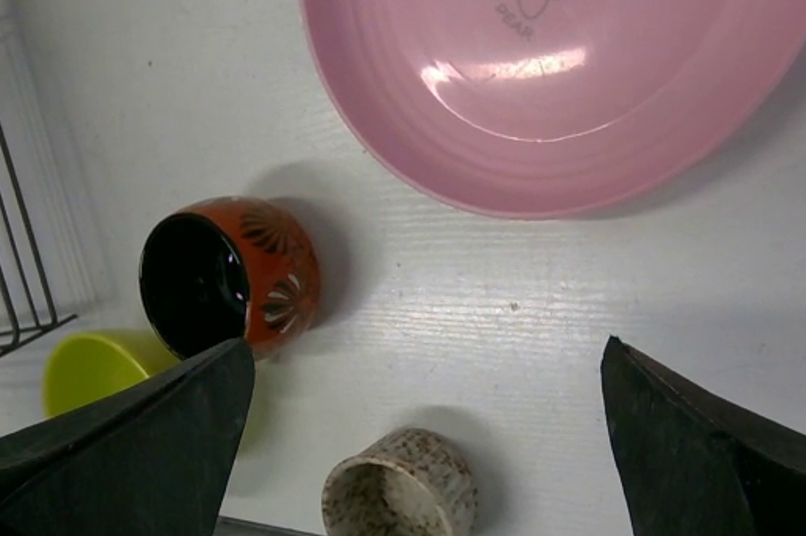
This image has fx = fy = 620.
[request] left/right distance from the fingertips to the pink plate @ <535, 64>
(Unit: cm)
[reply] Close to 4.0 cm right.
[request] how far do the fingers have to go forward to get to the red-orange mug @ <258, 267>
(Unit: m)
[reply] 0.094 m ahead.
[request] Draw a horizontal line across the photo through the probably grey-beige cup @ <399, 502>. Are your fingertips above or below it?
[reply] The fingertips appear above the probably grey-beige cup @ <399, 502> in the photo.
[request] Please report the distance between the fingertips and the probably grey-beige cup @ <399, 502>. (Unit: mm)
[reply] Around 197 mm, I'd say.
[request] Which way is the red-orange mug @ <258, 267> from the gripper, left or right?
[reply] Left!
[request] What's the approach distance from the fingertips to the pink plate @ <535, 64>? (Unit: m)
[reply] 0.142 m from the fingertips.
